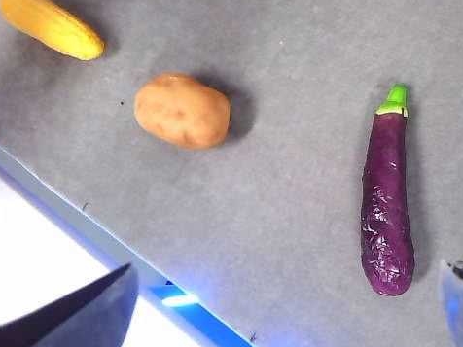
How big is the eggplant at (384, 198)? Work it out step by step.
True size ~ 15.4 cm
Endpoints: (381, 105), (389, 296)
Size in the image = sqrt((389 - 381)**2 + (296 - 105)**2) = 191 px
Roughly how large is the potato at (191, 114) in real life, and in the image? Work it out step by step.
True size ~ 8.5 cm
Endpoints: (138, 91), (228, 131)
Size in the image = sqrt((228 - 138)**2 + (131 - 91)**2) = 98 px
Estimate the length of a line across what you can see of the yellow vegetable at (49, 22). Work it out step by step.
True size ~ 4.2 cm
Endpoints: (38, 40), (61, 6)
Size in the image = sqrt((61 - 38)**2 + (40 - 6)**2) = 41 px
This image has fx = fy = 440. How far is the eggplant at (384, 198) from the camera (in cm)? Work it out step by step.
Depth = focal length * true size / size in the image = 440 * 15.4 / 191 = 35.5 cm
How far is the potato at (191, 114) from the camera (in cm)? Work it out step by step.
Depth = focal length * true size / size in the image = 440 * 8.5 / 98 = 38.2 cm
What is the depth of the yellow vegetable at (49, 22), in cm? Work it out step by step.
Depth = focal length * true size / size in the image = 440 * 4.2 / 41 = 45.1 cm
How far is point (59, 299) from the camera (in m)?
0.088
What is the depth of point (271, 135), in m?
0.405
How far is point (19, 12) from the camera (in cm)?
44.3
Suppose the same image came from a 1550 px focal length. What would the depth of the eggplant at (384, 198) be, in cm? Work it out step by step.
Depth = focal length * true size / size in the image = 1550 * 15.4 / 191 = 125.0 cm
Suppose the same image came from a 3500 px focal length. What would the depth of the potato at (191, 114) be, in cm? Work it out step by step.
Depth = focal length * true size / size in the image = 3500 * 8.5 / 98 = 303.6 cm
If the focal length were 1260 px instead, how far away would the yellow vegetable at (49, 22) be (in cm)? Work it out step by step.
Depth = focal length * true size / size in the image = 1260 * 4.2 / 41 = 129.1 cm
